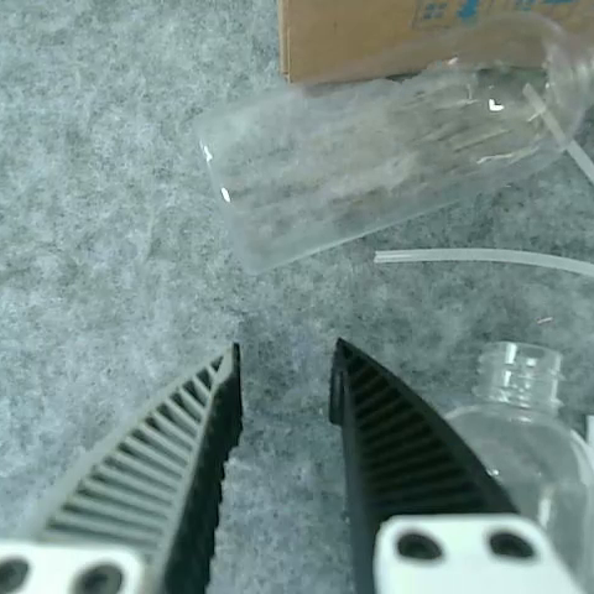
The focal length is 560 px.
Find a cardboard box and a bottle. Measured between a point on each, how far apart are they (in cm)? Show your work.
Cardboard box: at (326, 34), depth: about 16.5 cm
Bottle: at (318, 166), depth: about 16.4 cm
Difference across the image: about 3.9 cm
Depth difference = 16.5 - 16.4 = 0.1 cm
Distance = sqrt(difference across the image^2 + depth difference^2) = sqrt(3.9^2 + 0.1^2) = 3.9 cm
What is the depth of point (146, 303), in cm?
17.0
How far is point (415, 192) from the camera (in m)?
0.164
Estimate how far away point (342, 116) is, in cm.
16.5
